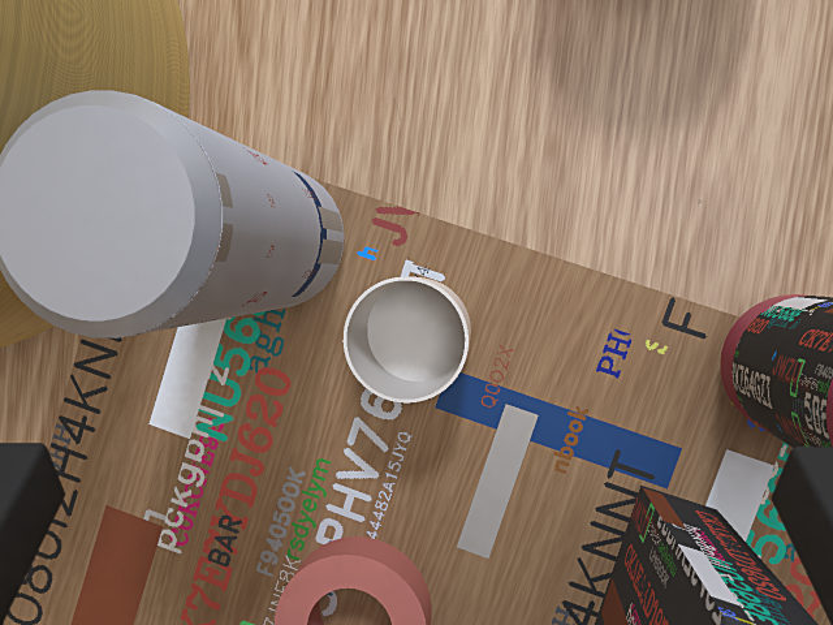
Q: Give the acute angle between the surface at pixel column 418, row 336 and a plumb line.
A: 90°
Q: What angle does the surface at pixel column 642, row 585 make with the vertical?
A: 0°
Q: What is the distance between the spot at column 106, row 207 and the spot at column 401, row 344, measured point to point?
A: 145 mm
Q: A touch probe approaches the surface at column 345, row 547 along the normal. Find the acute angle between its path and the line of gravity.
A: 90°
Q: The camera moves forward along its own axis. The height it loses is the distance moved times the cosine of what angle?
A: 7°
